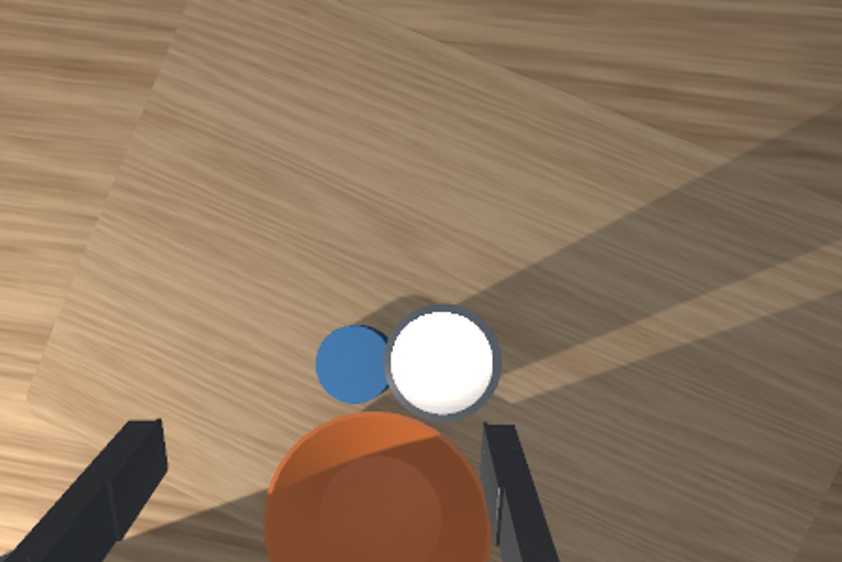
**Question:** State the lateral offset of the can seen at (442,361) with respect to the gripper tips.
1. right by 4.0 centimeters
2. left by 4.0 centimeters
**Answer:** 1

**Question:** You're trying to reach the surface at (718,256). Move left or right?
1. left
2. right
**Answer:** 2

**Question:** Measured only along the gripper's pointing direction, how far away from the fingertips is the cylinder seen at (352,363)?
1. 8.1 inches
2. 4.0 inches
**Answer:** 1

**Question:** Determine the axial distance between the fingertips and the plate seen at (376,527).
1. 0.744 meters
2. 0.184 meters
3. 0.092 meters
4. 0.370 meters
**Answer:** 2

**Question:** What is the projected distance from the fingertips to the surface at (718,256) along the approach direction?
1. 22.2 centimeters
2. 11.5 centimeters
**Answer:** 1

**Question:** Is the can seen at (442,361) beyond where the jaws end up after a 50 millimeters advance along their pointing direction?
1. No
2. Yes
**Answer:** 2

